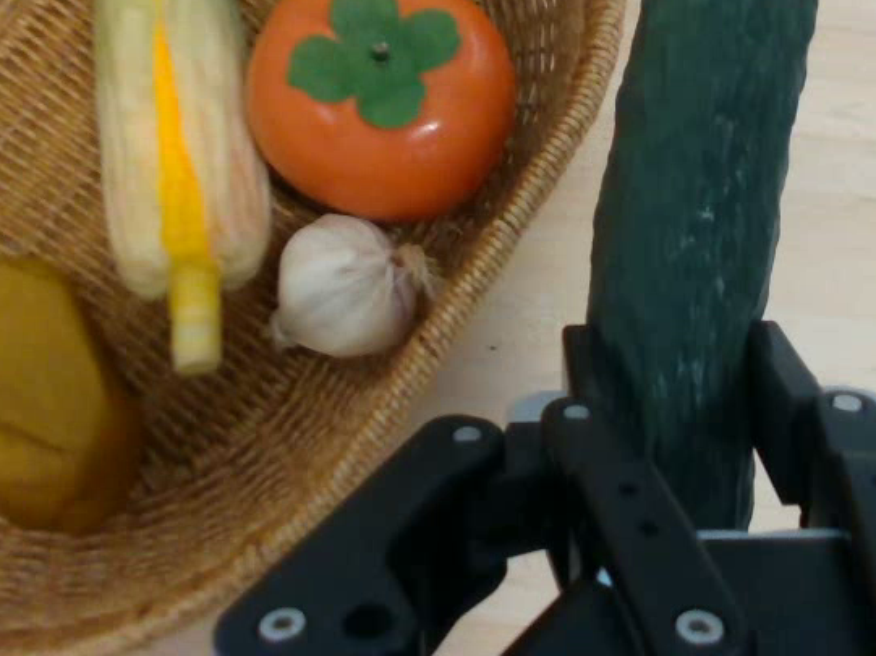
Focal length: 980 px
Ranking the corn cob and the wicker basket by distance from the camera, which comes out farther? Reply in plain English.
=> Of the two, the corn cob and the wicker basket, the farther is the wicker basket.
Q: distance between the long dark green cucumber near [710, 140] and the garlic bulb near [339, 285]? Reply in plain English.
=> Measured point to point, the long dark green cucumber and the garlic bulb are 16.5 centimetres apart.
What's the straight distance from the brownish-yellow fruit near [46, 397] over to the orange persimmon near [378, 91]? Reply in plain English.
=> The vector from the brownish-yellow fruit to the orange persimmon has a length of 14.1 centimetres.
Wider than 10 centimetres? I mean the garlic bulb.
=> no
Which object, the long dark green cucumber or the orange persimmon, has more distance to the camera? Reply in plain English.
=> Between the long dark green cucumber and the orange persimmon, the greater distance from the camera belongs to the orange persimmon.
